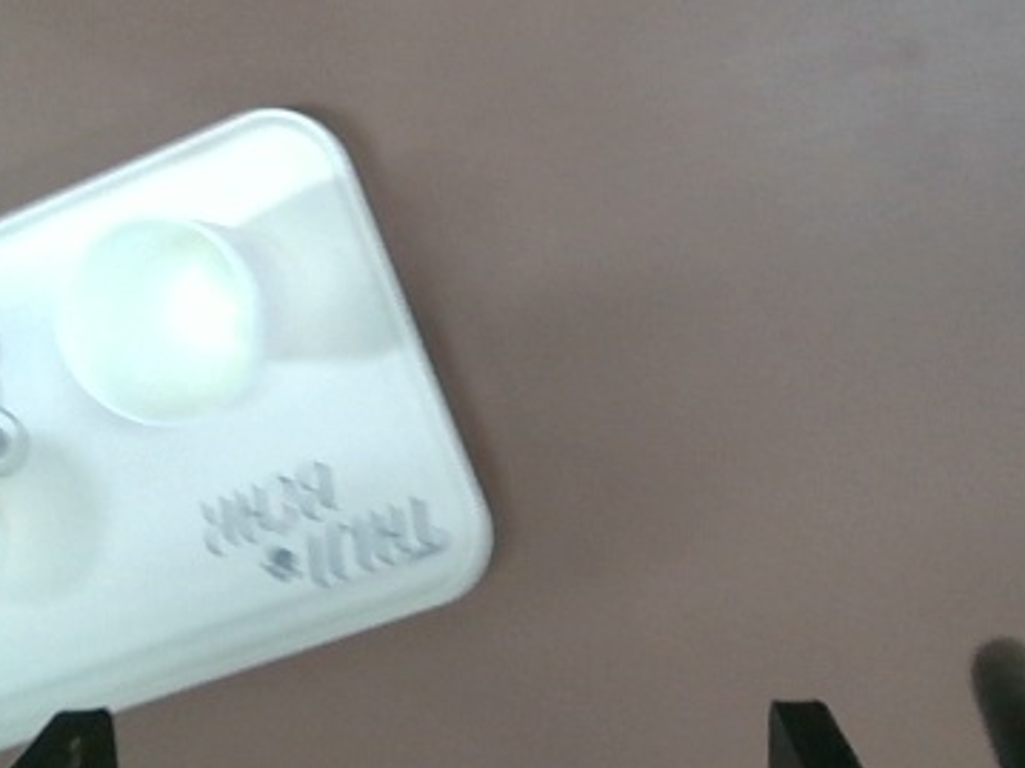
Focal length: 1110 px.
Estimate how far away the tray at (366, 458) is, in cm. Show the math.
Actual size ≈ 22.1 cm
Edge pixels: (17, 216), (211, 674)
Size in the image = √((211 - 17)² + (674 - 216)²) = 497 px
Distance from the camera = focal length × actual size / size in the image = 1110 × 22.1 / 497 = 49.4 cm
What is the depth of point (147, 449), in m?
0.49
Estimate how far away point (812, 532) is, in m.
0.46
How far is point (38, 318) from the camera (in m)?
0.49
